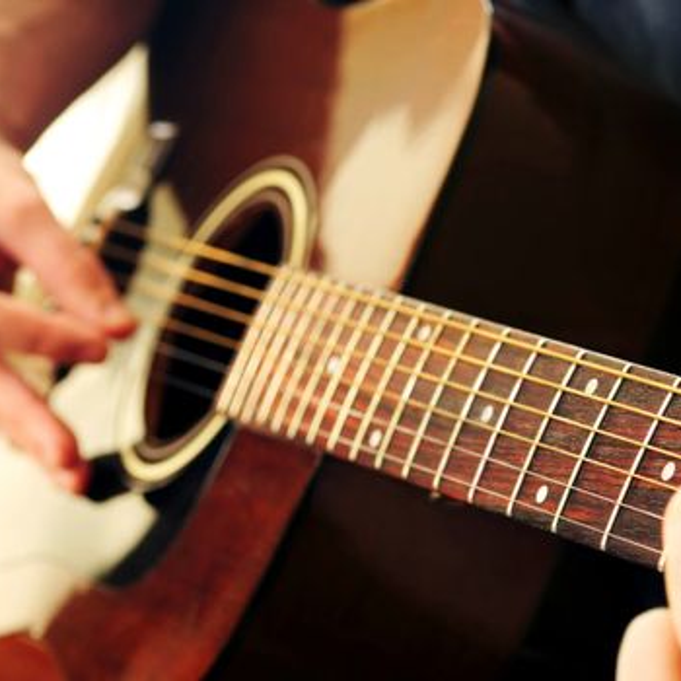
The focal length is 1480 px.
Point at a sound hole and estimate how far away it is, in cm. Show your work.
Pixel: (209, 325)
Opposite edges: (148, 458), (267, 201)
Apparent span = sqrt((267 - 148)^2 + (458 - 201)^2) = 283 px
Actual span ≈ 10.7 cm
Depth = focal length * actual span / apparent span = 1480 * 10.7 / 283 = 56.0 cm
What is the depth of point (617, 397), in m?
0.374
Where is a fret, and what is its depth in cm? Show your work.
Pixel: (639, 460)
Opposite edges: (602, 549), (678, 376)
Apparent span = sqrt((678 - 602)^2 + (549 - 376)^2) = 189 px
Actual span ≈ 4.7 cm
Depth = focal length * actual span / apparent span = 1480 * 4.7 / 189 = 36.8 cm
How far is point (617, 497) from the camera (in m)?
0.368
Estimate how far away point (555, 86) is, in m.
0.485
